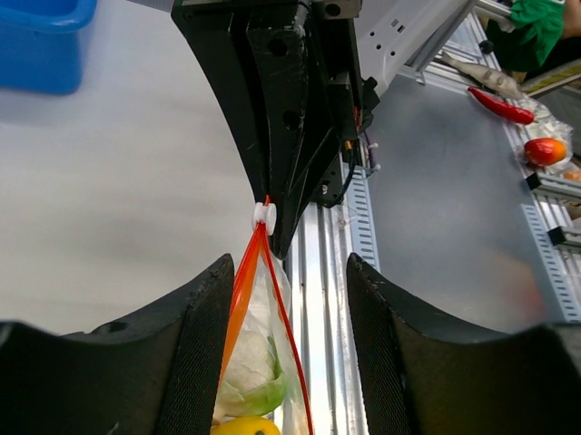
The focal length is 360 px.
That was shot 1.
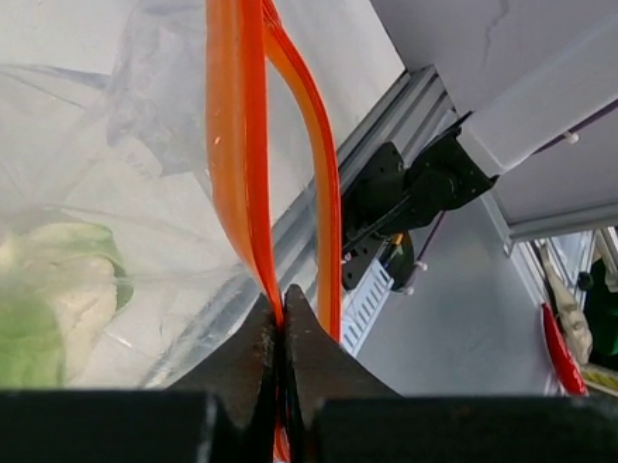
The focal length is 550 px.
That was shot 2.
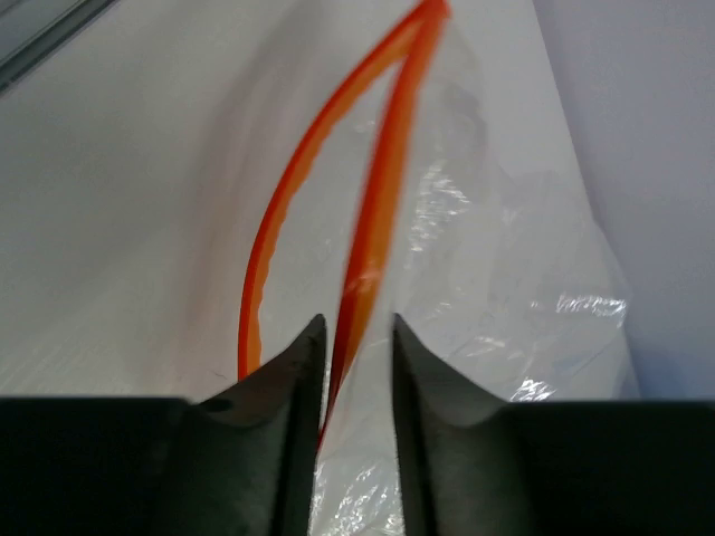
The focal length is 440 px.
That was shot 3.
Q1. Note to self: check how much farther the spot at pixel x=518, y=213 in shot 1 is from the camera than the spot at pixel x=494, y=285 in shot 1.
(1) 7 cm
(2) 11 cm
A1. 2

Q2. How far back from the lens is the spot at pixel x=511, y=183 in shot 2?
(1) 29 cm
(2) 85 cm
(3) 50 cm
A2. 2

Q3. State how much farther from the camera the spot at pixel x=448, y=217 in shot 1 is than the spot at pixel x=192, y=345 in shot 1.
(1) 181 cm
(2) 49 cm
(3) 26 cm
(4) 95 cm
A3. 2

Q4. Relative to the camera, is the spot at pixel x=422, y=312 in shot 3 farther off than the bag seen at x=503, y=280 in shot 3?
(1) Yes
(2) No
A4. 2

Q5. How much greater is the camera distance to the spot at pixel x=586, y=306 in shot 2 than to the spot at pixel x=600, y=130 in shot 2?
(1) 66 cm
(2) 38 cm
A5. 1

